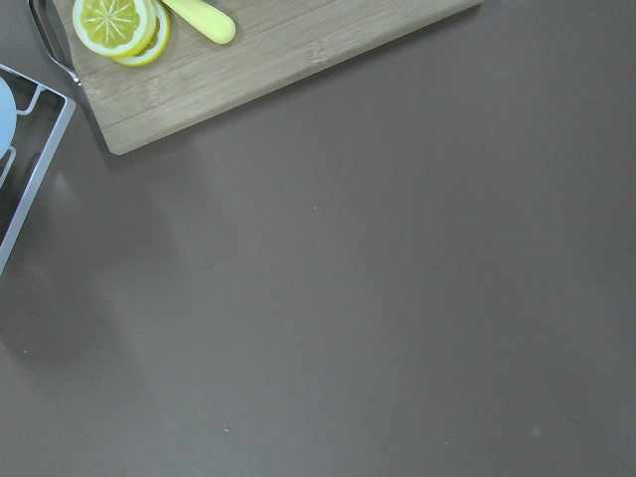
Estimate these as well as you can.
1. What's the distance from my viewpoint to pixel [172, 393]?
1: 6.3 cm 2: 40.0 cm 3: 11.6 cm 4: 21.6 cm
2
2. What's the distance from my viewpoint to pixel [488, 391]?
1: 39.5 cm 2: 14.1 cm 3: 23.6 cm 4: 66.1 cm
1
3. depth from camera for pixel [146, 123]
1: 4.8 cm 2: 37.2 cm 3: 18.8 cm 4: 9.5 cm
2
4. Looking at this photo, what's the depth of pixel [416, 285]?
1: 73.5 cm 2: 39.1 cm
2
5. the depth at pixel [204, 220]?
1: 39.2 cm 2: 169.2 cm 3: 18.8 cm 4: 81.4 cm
1
